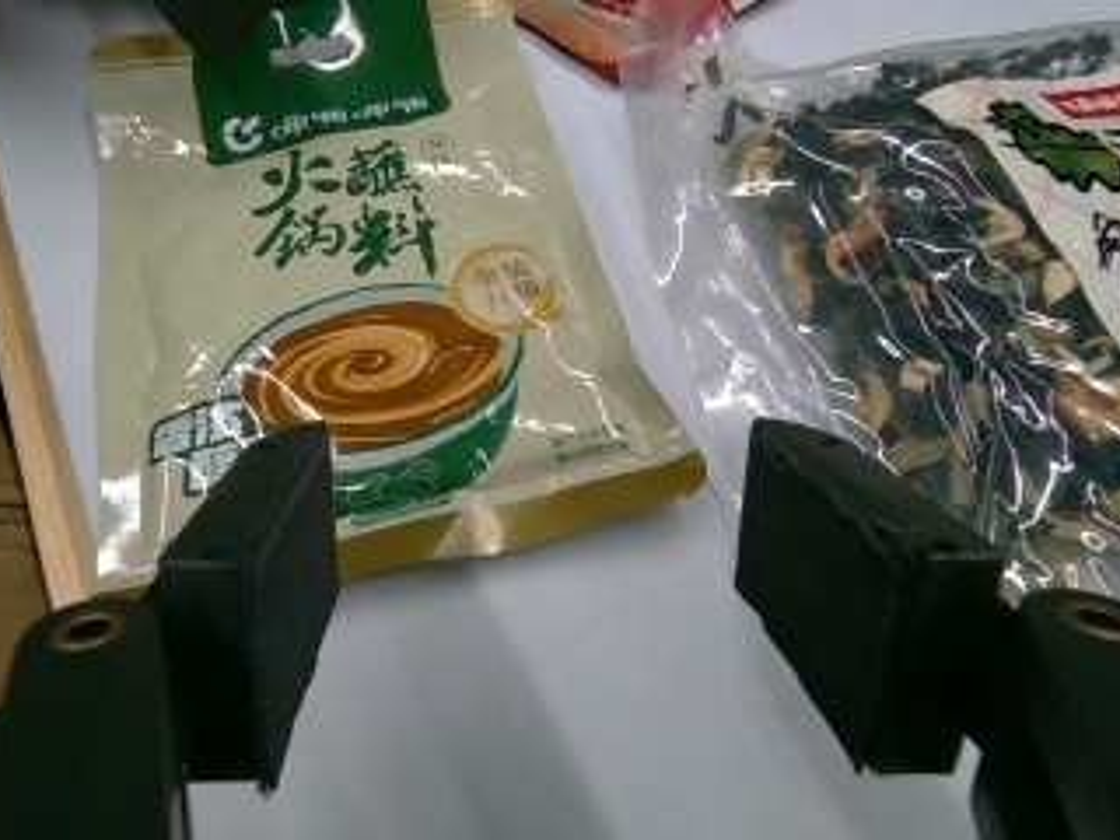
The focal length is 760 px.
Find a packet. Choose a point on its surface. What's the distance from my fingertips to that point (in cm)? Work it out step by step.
Where the fingertips would meet: pixel (535, 479), depth ≈ 11.2 cm
Packet: pixel (355, 278), depth ≈ 18.7 cm
Ahead = object depth - fingertip depth = 18.7 - 11.2 = 7.5 cm
Right of the fingertips ≈ -3.8 cm
Down from the fingertips ≈ -4.4 cm
Distance = √(ahead² + right² + down²) = √(7.5² + (-3.8)² + (-4.4)²) = 9.5 cm
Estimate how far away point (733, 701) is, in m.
0.147
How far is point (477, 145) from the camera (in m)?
0.218
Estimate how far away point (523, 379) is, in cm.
17.2
